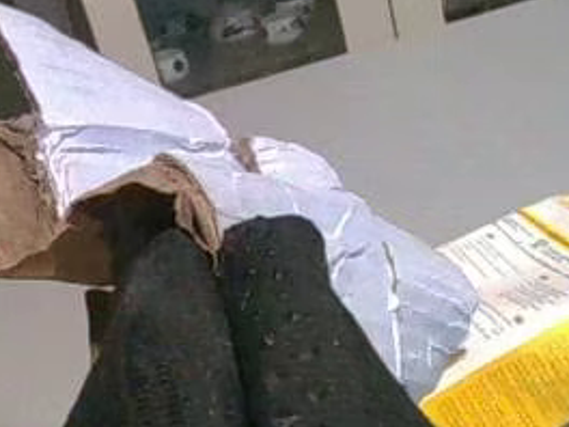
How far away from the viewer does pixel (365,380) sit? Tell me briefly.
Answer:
That's 7.1 centimetres.
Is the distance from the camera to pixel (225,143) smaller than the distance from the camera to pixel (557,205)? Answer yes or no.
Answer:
Yes
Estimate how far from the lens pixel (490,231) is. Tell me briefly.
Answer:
Looks like 34.2 centimetres.
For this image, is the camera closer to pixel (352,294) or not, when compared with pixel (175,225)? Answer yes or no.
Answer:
No
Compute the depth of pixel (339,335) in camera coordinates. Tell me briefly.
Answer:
Roughly 7.5 centimetres.
